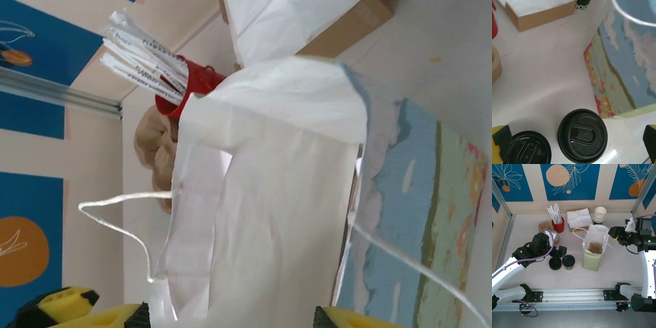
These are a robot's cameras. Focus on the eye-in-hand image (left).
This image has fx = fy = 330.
1. In this picture, the bag at 270,193 is left of the gripper or right? Answer in JSON.
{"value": "right"}
2. Would the bag at 270,193 remain out ahead of the end effector after it moves 8cm forward? Answer in JSON.
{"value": true}
